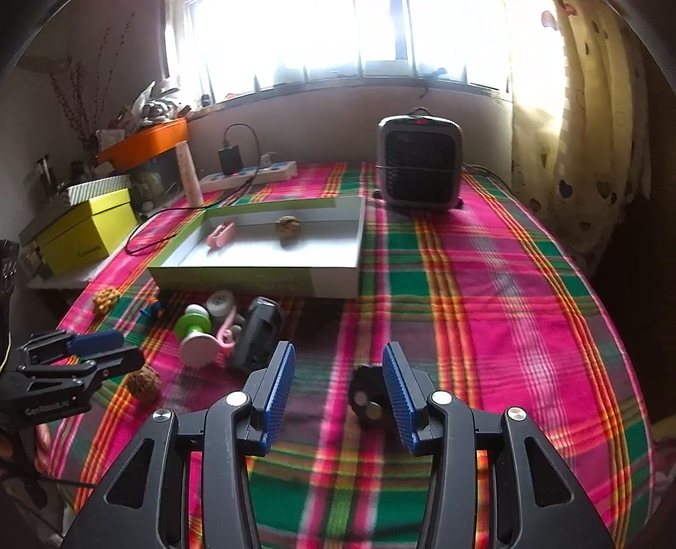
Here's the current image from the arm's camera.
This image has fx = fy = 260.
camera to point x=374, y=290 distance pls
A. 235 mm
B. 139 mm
A.
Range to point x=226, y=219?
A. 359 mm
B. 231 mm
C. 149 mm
A.
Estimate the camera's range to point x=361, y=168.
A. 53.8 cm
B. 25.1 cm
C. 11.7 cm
A.
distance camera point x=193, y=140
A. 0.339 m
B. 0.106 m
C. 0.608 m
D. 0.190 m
C.
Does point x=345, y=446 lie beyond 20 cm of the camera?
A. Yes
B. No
B.
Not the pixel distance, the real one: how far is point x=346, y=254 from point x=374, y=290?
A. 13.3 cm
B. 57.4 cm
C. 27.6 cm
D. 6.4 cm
D.
